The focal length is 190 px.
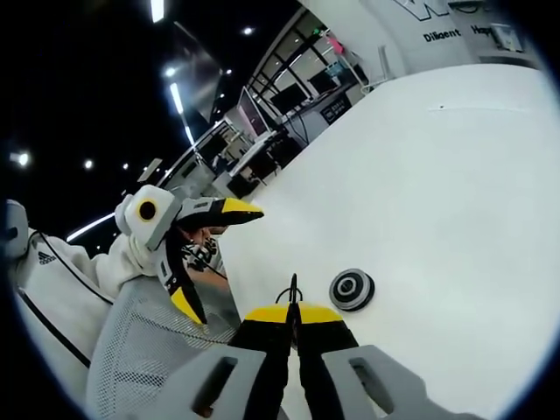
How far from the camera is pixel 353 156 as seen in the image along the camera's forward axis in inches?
14.61

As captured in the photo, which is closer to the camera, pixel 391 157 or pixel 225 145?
pixel 391 157

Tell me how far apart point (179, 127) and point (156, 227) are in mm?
4981

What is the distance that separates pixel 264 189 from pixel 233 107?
5.132 meters

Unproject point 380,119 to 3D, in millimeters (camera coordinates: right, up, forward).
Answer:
(259, 271, 427)

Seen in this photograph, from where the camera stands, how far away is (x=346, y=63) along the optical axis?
1.744 m

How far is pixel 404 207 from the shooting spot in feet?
0.636

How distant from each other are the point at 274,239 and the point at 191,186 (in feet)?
16.938

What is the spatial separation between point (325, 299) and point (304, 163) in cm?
44.2

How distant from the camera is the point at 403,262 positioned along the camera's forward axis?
0.150 metres

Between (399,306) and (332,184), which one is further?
(332,184)

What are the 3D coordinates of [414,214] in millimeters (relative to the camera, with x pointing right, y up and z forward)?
(144, 1, 177)

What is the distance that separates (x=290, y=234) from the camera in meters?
0.318

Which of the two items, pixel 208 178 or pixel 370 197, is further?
pixel 208 178

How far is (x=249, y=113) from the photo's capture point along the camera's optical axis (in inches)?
29.98

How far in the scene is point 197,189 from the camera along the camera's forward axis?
15.401ft

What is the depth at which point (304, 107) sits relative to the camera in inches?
92.25

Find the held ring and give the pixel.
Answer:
(293, 290)
